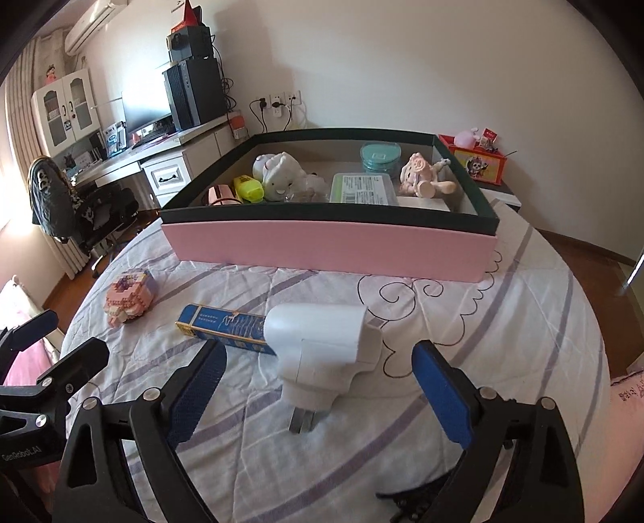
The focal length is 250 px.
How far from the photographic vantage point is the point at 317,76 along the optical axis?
968mm

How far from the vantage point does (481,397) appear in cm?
6.1

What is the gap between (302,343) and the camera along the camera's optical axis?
0.353 feet

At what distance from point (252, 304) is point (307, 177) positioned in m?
0.158

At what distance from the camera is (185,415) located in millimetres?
66

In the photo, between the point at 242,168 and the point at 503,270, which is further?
the point at 242,168

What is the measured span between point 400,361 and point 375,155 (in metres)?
0.252

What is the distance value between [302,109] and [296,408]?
1.389 meters

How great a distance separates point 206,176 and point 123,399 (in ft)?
0.793

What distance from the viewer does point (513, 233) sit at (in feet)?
0.671

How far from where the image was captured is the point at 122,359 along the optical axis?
0.144 metres

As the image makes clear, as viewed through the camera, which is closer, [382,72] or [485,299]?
[485,299]

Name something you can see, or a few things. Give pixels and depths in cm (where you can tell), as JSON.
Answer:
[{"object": "white plug adapter", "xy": [322, 348], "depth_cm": 10.4}, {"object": "pink tray", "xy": [330, 250], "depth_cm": 18.0}, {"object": "black hair clip", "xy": [410, 499]}]

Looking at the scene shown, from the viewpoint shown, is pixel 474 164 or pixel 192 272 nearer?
pixel 192 272

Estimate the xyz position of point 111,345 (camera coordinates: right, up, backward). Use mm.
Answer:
(-178, -60, -153)

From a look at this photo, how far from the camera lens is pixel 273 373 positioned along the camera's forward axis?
13.9cm

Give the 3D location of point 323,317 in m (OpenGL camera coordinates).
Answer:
(0.003, -0.019, -0.111)

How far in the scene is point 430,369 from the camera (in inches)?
3.38
